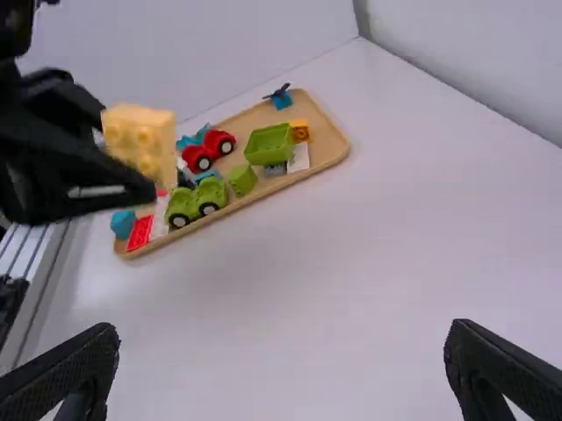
**If this were one lens of a stereo pair, which would show the larger disparity between left and right images: the block seen at <139, 133> or the green car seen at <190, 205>?**
The block

**Where would you grab the block seen at <139, 133>, its left or right side, to pull it out toward the nearest side edge of the image?**
Left

**The green car gets reached by a sideways scan starting at the image centre if the scan goes which way, left or right?**
Left

**After a horizontal flip (left swapped with right), which half of the image would the green car be in, right or left?**
Right

